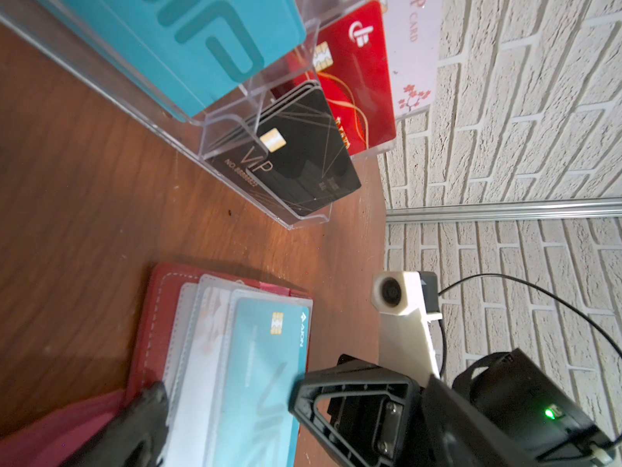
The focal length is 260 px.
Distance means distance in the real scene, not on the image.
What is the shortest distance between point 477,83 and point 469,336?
51.7 centimetres

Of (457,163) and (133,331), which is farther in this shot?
(457,163)

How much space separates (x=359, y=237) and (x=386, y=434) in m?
0.306

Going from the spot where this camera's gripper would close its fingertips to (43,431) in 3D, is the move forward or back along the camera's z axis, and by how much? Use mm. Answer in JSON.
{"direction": "back", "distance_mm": 31}

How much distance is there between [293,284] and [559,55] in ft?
1.793

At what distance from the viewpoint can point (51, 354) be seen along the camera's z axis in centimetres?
6.5

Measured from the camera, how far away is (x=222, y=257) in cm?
12.9

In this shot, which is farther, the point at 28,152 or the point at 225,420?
the point at 225,420

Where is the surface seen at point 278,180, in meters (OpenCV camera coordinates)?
(-0.018, -0.027, 0.144)

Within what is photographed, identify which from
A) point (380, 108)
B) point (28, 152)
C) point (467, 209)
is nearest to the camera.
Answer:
point (28, 152)

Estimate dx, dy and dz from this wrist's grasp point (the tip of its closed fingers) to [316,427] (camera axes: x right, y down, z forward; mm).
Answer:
(9, 48, 52)

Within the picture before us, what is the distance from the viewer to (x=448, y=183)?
2.358ft

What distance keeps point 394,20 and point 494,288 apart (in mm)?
729

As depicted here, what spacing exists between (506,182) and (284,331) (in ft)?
2.469

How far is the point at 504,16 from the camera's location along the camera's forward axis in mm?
405

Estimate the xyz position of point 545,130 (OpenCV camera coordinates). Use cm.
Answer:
(45.9, -18.8, 54.9)

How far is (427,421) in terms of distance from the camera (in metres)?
0.092

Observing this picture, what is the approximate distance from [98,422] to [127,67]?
101mm

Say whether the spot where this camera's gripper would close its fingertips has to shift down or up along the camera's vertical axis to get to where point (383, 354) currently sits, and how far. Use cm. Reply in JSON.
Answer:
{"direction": "down", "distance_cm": 4.1}

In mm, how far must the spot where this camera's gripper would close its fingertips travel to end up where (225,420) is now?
45

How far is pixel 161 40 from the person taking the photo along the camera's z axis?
3.08 inches

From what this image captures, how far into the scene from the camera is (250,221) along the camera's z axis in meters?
0.153

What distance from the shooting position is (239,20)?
0.081 meters

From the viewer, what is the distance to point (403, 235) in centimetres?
82.4

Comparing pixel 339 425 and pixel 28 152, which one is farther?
pixel 339 425

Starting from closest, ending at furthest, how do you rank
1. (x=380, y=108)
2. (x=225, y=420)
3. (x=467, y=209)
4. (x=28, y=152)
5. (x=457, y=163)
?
1. (x=28, y=152)
2. (x=225, y=420)
3. (x=380, y=108)
4. (x=457, y=163)
5. (x=467, y=209)

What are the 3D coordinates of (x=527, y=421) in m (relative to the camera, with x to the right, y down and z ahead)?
(0.149, 0.122, 0.185)
